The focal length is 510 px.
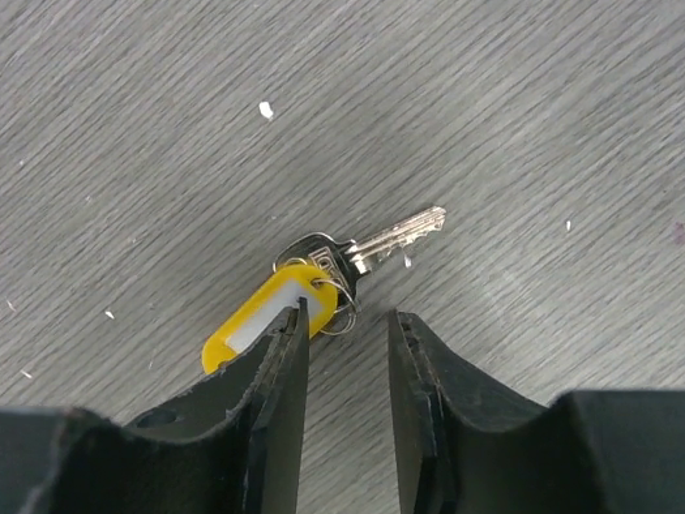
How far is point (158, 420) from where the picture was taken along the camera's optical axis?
0.072 meters

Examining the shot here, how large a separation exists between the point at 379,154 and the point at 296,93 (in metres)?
0.030

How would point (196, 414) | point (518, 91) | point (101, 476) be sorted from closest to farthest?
point (101, 476)
point (196, 414)
point (518, 91)

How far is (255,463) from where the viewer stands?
64 millimetres

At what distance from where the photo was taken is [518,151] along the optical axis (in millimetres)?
149

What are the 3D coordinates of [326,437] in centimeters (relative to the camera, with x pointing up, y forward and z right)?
(-5.7, 16.1, -0.5)

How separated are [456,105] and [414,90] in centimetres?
1.3

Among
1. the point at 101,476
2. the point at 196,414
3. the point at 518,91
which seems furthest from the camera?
the point at 518,91

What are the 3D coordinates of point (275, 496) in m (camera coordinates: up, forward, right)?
(-0.038, 0.081, -0.011)

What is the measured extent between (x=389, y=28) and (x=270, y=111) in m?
0.042

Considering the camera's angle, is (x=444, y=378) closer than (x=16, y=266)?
Yes

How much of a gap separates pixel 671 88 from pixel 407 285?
9.6cm

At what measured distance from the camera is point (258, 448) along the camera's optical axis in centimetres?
6.9

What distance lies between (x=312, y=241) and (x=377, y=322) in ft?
0.104

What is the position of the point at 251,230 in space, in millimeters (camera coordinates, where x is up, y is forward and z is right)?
(8, 157, -28)

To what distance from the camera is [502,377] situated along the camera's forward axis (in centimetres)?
15.5

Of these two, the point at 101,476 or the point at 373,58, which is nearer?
the point at 101,476

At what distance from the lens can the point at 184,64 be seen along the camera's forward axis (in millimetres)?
154

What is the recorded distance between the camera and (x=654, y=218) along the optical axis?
14.8cm

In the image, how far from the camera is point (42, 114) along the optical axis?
159 mm

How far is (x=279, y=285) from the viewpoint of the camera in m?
0.148

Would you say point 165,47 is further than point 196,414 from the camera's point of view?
Yes

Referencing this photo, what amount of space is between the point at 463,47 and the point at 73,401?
0.535 feet
